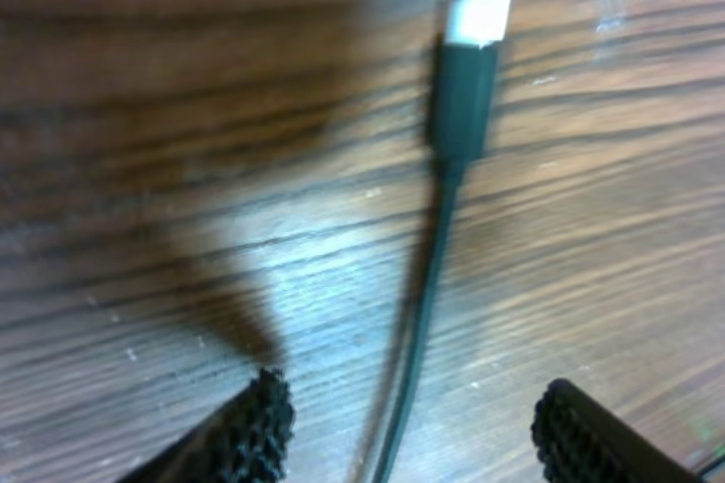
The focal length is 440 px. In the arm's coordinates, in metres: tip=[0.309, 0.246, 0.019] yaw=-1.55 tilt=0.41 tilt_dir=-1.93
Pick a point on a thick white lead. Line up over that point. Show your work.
Thick white lead: at (477, 22)
Spot straight below the gripper: (392, 332)
Offset right in the picture ≈ 0.017 m
Offset up in the picture ≈ 0.072 m
Picture right, in the arm's axes = (cos(yaw), sin(yaw)) = (cos(-1.55), sin(-1.55)) = (0.021, -1.000)
Picture up, in the arm's axes = (-sin(yaw), cos(yaw)) = (1.000, 0.021)
Move = offset right * picture right + offset up * picture up = 0.017 * (0.021, -1.000) + 0.072 * (1.000, 0.021) = (0.072, -0.015) m
Goal = tip + move = (0.309, 0.246) + (0.072, -0.015) = (0.381, 0.231) m
Distance to move = sqrt(0.072^2 + (-0.015)^2) = 0.074 m
Lined up to begin with (within 0.02 m)? 0.074 >= 0.02, so no
